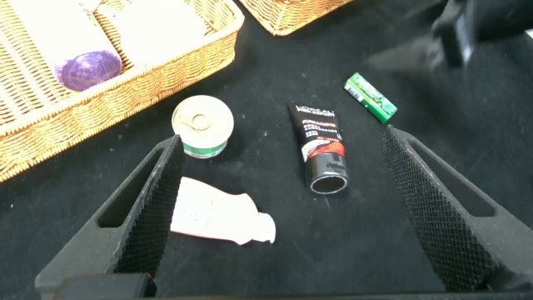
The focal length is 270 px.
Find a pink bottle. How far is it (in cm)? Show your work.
Pixel: (217, 218)
Endpoints: (221, 239), (231, 194)
Size in pixels = √((231 - 221)² + (239 - 194)²) = 46 px
Real size ≈ 4.5 cm
Depth = focal length × real size / size in pixels = 270 × 4.5 / 46 = 26.4 cm
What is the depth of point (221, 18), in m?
0.349
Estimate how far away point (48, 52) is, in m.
0.265
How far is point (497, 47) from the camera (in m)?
0.539
